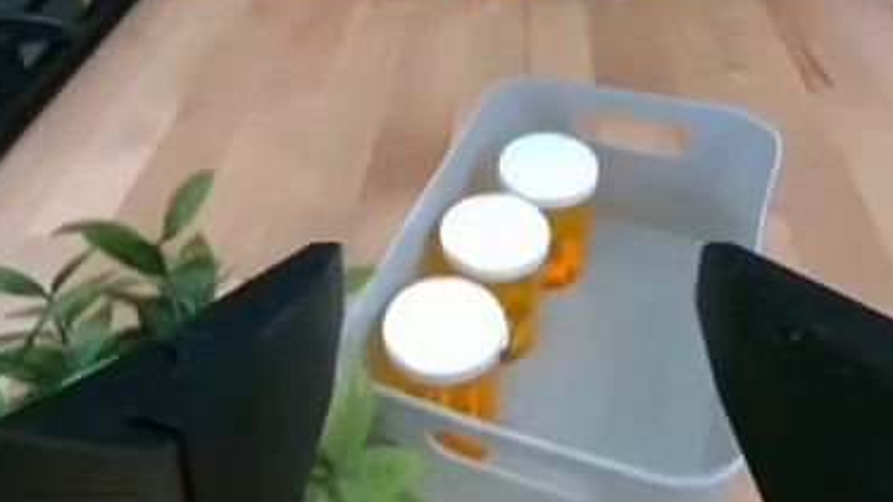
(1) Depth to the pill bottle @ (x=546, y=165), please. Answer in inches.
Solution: The pill bottle @ (x=546, y=165) sits about 13.3 in away.
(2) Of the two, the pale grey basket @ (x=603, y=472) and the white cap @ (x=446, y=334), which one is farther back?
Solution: The farther one is the white cap.
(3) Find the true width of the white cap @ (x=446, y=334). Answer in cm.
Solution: 4.3 cm, roughly.
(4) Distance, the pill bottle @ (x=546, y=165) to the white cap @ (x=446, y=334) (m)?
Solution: About 0.105 m.
